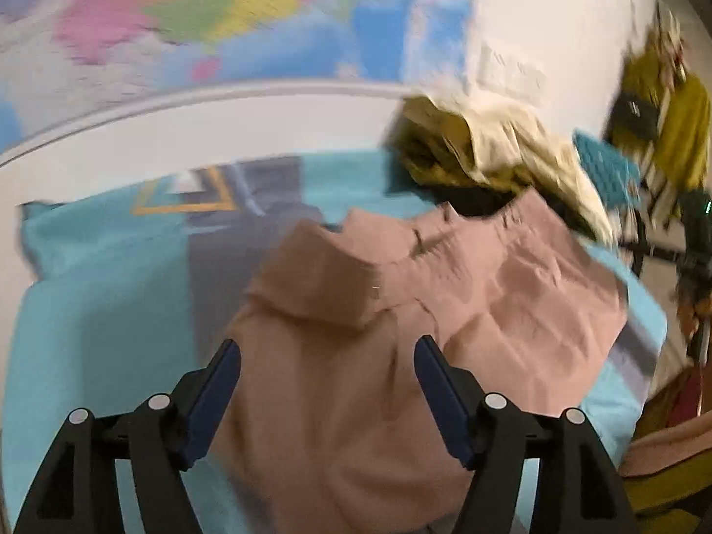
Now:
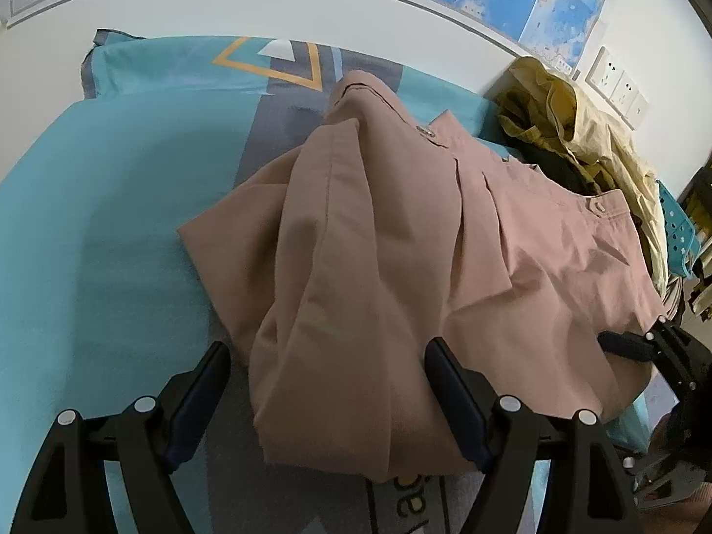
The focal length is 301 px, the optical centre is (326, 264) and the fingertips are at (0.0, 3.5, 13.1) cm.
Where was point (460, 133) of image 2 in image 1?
[371, 221]
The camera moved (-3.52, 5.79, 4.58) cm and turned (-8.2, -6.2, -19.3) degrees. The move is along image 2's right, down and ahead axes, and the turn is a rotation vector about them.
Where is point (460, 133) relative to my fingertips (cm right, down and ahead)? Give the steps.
Same point in image 1: (371, 221)
Lens distortion: too large to triangulate
Estimated depth ≈ 22.0 cm
Right of the camera ≈ 11.4 cm
Down from the camera ≈ -11.2 cm
Offset = (right, down, depth) − fingertips = (11.4, -11.2, 22.0) − (0.0, 3.5, 13.1) = (11.4, -14.7, 8.9) cm
If I closed now, would that point be between the fingertips? no
